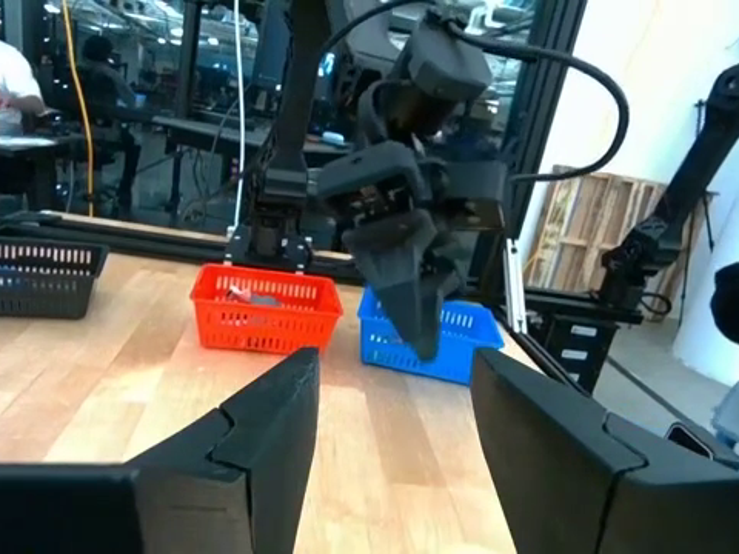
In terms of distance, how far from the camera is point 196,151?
55.59 inches

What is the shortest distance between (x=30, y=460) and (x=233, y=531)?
1.128 ft

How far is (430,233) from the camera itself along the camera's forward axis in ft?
1.080

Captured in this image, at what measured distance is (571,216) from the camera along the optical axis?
3.411 meters

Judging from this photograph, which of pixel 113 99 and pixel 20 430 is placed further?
pixel 113 99

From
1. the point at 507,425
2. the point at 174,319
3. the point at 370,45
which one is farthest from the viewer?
the point at 174,319

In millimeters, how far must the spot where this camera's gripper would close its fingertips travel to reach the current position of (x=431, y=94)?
286

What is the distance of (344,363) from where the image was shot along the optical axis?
532 mm

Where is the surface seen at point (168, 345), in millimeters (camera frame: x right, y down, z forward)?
(-203, 69, 493)

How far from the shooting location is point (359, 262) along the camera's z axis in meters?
0.337

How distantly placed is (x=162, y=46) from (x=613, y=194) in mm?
2931

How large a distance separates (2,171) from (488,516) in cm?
210.2

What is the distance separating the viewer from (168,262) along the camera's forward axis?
2.347 feet

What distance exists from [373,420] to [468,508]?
0.373 ft

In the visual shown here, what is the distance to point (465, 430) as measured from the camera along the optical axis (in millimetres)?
457

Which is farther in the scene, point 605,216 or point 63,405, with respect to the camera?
point 605,216

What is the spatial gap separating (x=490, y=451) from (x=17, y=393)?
0.414m

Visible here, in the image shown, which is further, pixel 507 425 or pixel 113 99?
pixel 113 99

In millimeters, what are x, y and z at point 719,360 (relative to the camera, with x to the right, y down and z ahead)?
(1968, 473, 2862)

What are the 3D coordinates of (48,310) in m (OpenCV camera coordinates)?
(-0.324, 0.033, 0.484)

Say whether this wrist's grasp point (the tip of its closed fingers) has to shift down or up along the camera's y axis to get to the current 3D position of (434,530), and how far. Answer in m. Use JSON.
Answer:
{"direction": "down", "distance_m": 0.150}

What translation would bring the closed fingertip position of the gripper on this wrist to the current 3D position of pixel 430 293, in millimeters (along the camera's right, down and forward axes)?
(35, -9, 224)

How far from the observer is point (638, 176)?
3.146 meters

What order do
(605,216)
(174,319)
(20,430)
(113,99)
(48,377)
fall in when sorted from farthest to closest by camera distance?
(605,216)
(113,99)
(174,319)
(48,377)
(20,430)

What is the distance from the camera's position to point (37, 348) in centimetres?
43.9

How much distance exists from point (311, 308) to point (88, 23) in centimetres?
278.4

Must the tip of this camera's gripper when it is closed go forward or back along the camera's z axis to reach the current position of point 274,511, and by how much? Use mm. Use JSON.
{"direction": "back", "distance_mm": 39}
